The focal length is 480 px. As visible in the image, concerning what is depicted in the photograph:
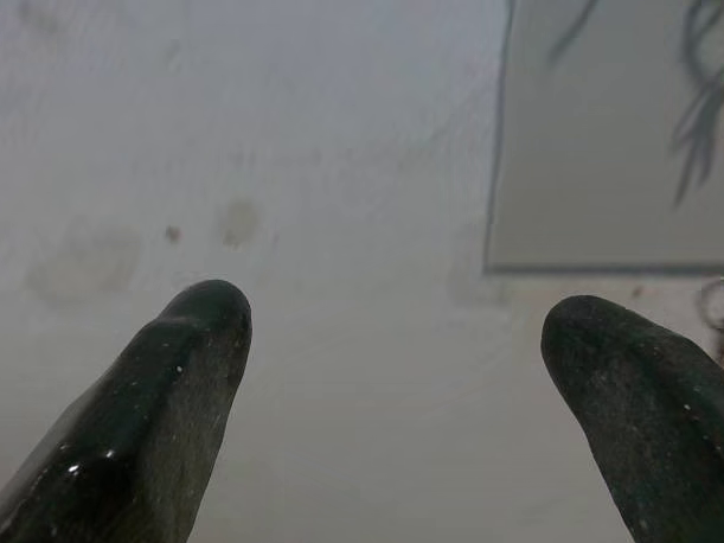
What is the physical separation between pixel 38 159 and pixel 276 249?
0.142 metres

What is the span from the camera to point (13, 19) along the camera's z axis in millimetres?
242

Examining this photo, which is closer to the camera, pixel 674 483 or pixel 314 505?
pixel 674 483

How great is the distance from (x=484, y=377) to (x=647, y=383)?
255mm

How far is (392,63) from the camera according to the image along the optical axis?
24.0 cm

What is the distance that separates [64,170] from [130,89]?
6.4 cm

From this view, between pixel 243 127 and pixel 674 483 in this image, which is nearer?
pixel 674 483

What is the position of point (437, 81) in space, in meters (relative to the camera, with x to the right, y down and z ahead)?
(0.039, -0.096, 0.243)

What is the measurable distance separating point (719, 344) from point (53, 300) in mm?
423

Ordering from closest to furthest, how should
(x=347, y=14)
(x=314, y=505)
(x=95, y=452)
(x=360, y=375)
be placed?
(x=95, y=452), (x=347, y=14), (x=360, y=375), (x=314, y=505)

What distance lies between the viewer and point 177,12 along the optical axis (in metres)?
0.235

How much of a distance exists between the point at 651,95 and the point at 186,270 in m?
0.273

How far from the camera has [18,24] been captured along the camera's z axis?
9.55 inches

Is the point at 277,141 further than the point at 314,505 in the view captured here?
No

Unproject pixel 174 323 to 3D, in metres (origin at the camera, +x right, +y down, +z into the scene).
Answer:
(-0.031, 0.008, 0.079)

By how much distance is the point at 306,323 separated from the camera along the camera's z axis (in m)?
0.307

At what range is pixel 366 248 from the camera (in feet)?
0.931

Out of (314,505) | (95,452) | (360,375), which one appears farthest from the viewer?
(314,505)

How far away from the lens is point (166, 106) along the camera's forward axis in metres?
0.254

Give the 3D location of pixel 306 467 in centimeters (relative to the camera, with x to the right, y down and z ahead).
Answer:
(-4.1, 14.6, 35.7)

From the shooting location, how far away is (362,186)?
10.56 inches

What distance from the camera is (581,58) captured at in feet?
0.765

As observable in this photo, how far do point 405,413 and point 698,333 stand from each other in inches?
7.55
